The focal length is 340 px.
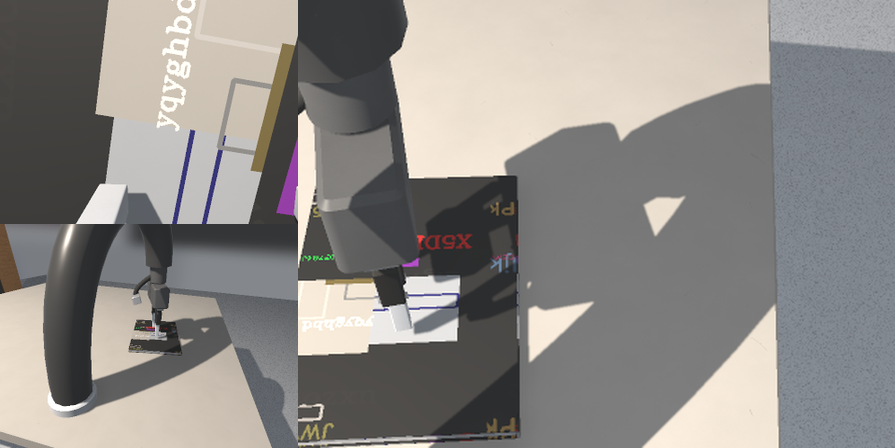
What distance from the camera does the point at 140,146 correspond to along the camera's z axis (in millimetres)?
127

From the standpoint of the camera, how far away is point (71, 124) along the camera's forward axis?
4.99 inches

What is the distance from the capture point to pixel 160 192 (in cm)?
13.2

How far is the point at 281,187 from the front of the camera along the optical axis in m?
0.128

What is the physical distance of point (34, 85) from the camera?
12.3cm

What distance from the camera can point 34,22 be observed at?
0.117m

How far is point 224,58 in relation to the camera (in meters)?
0.115

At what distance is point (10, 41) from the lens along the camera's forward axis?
4.71 inches
